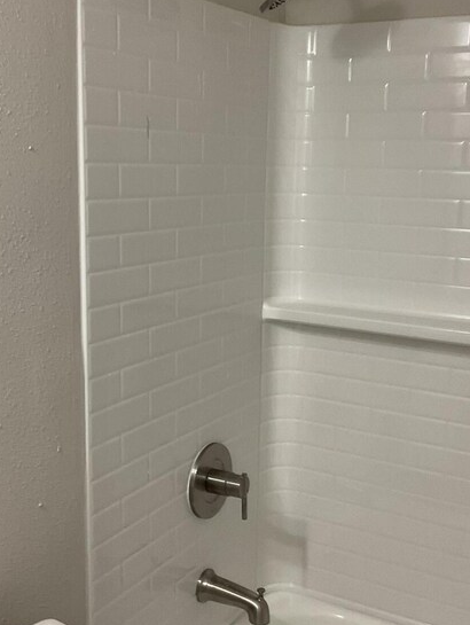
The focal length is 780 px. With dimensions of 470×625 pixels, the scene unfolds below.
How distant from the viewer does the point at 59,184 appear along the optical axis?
1.19 metres

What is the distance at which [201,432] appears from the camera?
5.35 ft

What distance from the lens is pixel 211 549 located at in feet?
5.62

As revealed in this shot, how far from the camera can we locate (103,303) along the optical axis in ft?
4.30

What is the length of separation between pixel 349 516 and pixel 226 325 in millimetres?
564

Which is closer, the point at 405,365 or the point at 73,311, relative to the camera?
the point at 73,311

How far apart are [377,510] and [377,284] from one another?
0.52 m

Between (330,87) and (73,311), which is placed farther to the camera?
(330,87)

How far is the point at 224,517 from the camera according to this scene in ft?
5.73

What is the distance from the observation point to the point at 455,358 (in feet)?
5.40

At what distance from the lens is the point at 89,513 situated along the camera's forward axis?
1.34 m

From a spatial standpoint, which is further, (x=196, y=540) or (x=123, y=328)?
(x=196, y=540)

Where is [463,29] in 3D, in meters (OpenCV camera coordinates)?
(0.46, -0.57, 1.55)

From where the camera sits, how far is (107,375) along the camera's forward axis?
1.34 m

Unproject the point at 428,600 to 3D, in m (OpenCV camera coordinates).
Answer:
(0.44, 0.65, 1.78)

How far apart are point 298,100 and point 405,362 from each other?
64 centimetres

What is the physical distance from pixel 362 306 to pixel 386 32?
593 mm

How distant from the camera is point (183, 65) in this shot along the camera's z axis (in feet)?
4.71

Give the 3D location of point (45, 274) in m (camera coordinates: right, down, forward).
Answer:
(-0.29, -0.06, 1.19)

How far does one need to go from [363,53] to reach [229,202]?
44cm

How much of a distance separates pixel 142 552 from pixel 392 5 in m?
1.22
